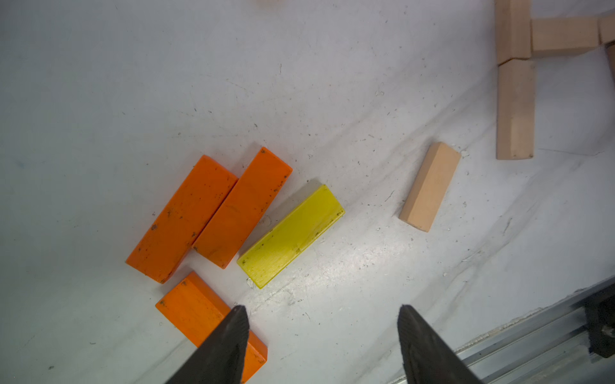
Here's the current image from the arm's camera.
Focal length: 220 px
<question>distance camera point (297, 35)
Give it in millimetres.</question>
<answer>177 millimetres</answer>
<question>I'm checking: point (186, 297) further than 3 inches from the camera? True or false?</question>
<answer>True</answer>
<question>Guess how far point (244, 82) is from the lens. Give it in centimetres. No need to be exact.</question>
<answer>17 centimetres</answer>
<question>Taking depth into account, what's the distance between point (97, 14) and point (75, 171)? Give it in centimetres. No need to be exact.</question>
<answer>10 centimetres</answer>
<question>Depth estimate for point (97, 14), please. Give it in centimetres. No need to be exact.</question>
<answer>15 centimetres</answer>
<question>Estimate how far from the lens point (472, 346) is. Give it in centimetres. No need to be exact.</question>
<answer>23 centimetres</answer>
